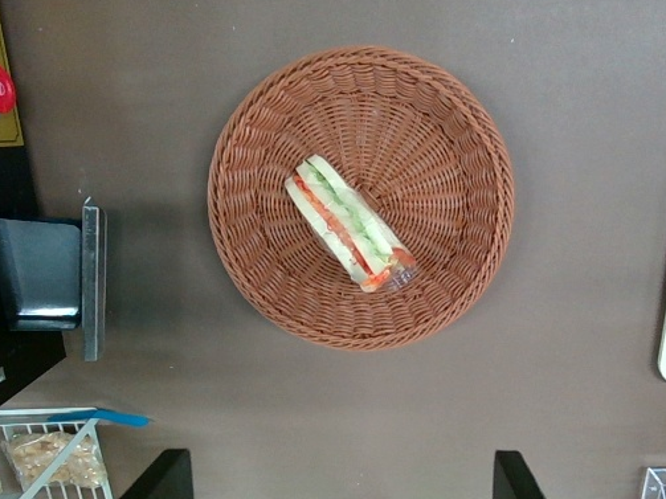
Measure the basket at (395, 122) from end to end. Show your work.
True size ≈ 29.0 cm
Edge pixels: (208, 198), (513, 198)
Apparent size = 513 - 208 = 305 px
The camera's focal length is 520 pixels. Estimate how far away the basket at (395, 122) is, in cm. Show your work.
Depth = focal length * true size / apparent size = 520 * 29.0 / 305 = 49.4 cm
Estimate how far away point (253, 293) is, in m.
0.52
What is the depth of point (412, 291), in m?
0.56
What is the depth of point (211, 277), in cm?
57.2
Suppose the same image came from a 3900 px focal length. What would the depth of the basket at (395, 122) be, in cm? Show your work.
Depth = focal length * true size / apparent size = 3900 * 29.0 / 305 = 370.8 cm
